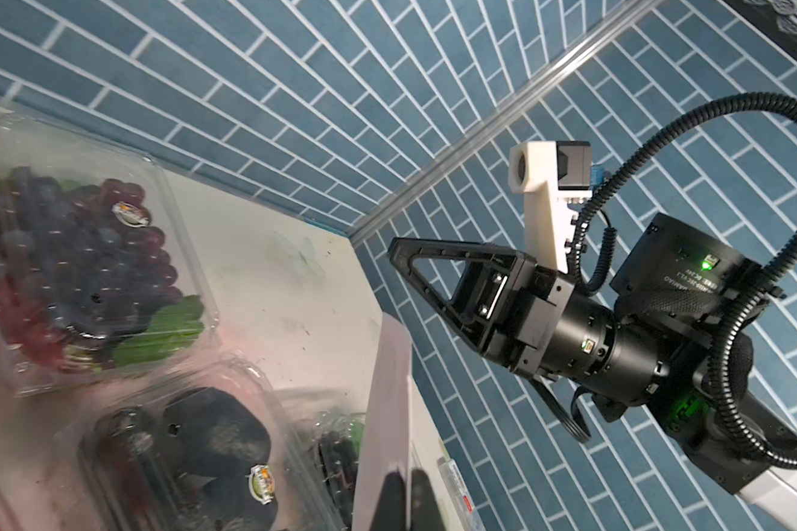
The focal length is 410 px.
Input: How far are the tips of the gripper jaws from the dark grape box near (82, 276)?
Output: Roughly 27.5 cm.
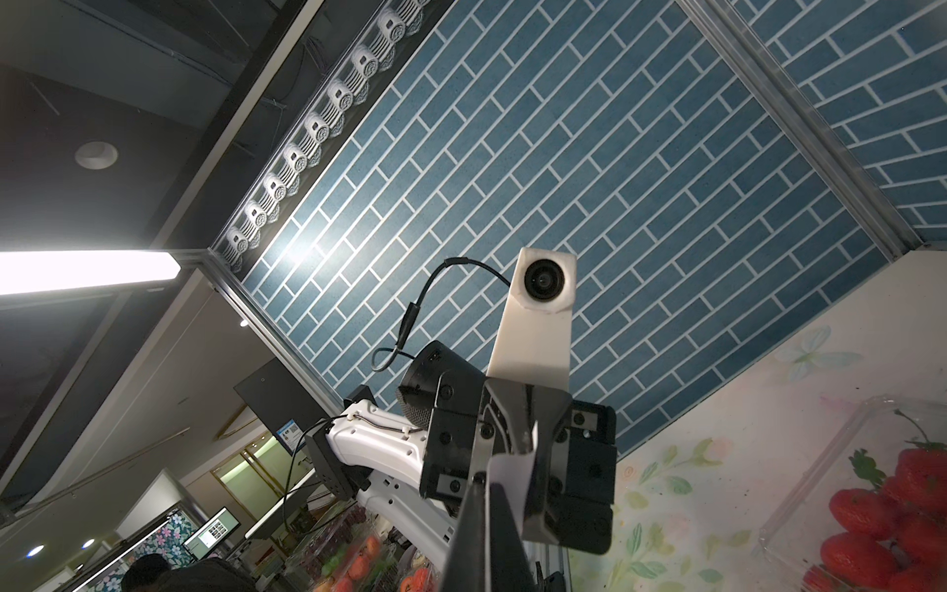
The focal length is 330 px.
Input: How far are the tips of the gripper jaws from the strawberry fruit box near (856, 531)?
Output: Roughly 39.7 cm.
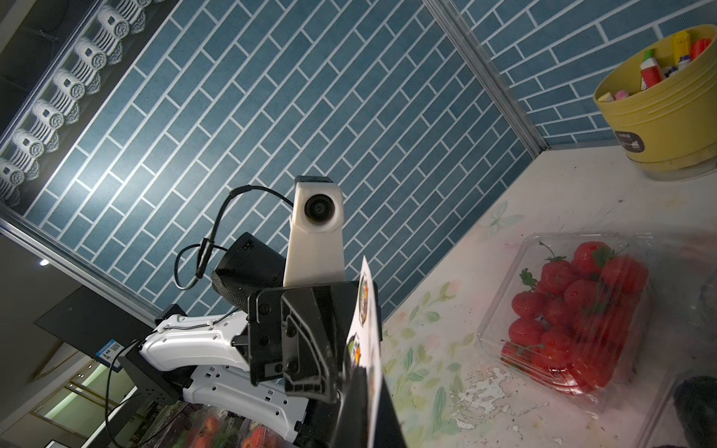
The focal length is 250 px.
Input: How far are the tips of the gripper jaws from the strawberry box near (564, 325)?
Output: Roughly 32.3 cm.
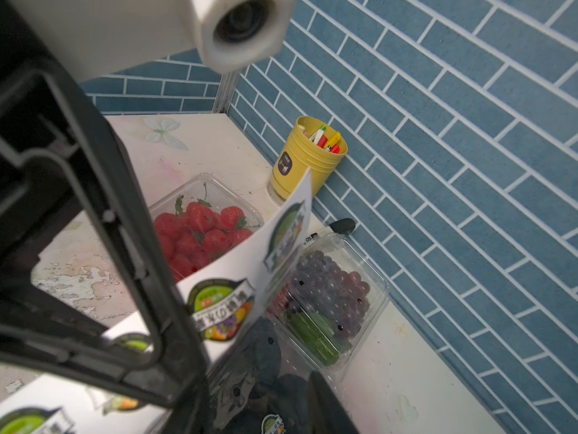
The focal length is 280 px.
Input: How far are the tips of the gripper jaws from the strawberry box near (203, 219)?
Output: Roughly 33.8 cm.
